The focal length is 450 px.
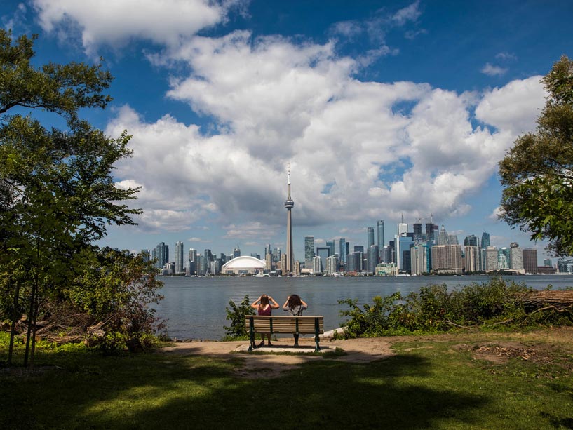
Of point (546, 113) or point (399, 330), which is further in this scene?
point (546, 113)

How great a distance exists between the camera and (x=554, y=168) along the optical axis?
64.3 feet

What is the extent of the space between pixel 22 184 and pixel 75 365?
35.5ft

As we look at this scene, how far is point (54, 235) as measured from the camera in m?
7.90

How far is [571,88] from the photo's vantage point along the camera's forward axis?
8.36 metres

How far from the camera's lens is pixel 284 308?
12.7 metres

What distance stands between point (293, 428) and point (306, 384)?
2054 millimetres

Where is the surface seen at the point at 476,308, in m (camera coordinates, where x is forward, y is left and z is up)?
(15.10, -6.32, -3.13)

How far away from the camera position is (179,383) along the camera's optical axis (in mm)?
7163

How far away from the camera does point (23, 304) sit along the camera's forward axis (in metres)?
12.5

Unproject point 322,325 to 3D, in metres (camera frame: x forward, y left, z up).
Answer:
(11.88, -0.94, -2.90)

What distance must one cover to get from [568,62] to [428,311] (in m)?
13.5

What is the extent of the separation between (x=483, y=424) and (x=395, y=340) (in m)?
7.09

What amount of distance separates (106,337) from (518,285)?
44.7 ft

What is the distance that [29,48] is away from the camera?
1951cm

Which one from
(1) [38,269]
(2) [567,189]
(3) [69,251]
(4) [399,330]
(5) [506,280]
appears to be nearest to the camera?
(2) [567,189]

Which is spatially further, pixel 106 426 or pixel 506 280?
pixel 506 280

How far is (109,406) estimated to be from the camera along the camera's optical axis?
5.82 meters

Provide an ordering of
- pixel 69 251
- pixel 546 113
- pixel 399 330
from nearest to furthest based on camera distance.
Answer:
pixel 69 251 < pixel 399 330 < pixel 546 113

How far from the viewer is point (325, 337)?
47.9ft

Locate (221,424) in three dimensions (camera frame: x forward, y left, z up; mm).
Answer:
(5249, 746, -2426)

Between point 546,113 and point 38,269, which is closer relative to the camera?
point 38,269

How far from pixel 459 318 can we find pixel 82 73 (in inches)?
684
